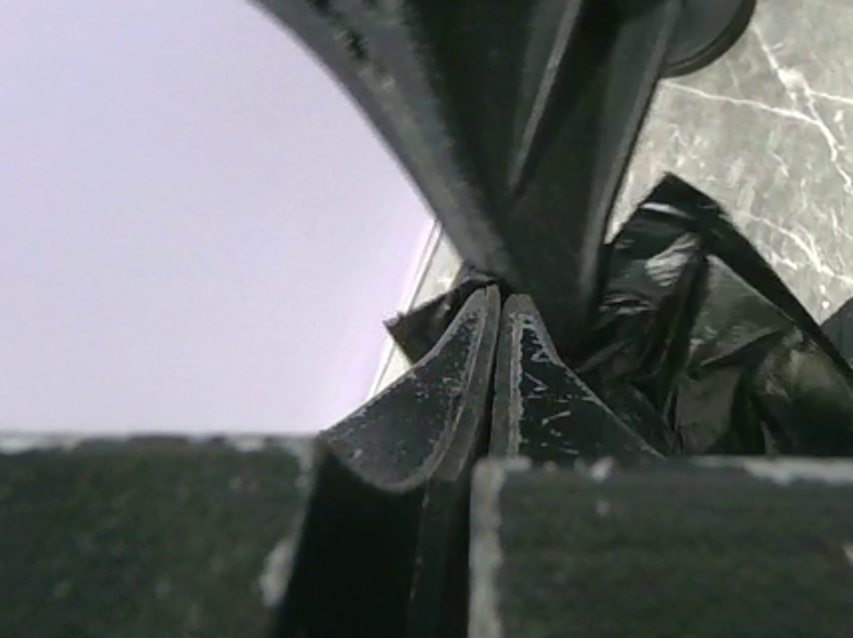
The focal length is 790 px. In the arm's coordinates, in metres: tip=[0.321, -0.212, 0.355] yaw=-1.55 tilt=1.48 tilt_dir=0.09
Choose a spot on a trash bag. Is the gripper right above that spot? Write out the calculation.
Trash bag: pixel (711, 363)
Going straight down, the gripper lands at: (595, 362)
Offset right in the picture ≈ 0.018 m
Offset up in the picture ≈ 0.002 m
Picture right, in the arm's axes = (cos(yaw), sin(yaw)) = (cos(-1.55), sin(-1.55)) = (0.021, -1.000)
Picture up, in the arm's axes = (-sin(yaw), cos(yaw)) = (1.000, 0.021)
Move = offset right · picture right + offset up · picture up = 0.018 · (0.021, -1.000) + 0.002 · (1.000, 0.021) = (0.002, -0.018) m
Target = tip + move = (0.321, -0.212) + (0.002, -0.018) = (0.323, -0.230) m
Distance to move = √(0.002² + (-0.018)²) = 0.018 m
Lined up (within 0.02 m)? 0.018 < 0.02, so yes
